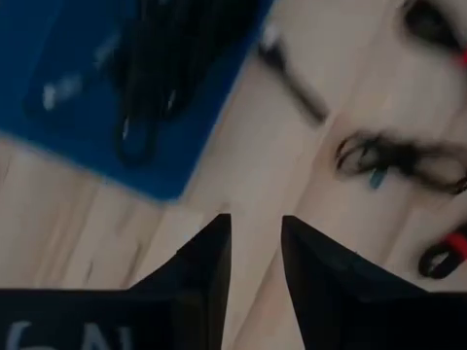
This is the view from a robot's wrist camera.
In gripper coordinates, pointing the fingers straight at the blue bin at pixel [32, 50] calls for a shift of 201 millimeters left and 69 millimeters up.
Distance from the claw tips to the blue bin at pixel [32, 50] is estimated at 307 millimeters.
